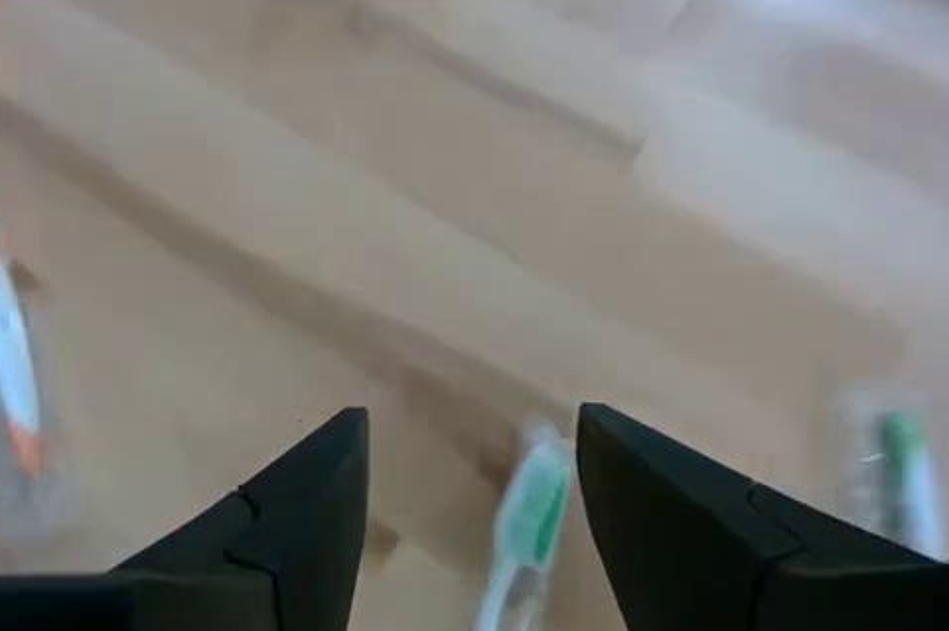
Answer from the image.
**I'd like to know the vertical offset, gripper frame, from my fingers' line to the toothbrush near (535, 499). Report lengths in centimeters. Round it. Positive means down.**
+5

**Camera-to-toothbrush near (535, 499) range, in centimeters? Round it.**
18

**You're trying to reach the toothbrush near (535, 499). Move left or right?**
right

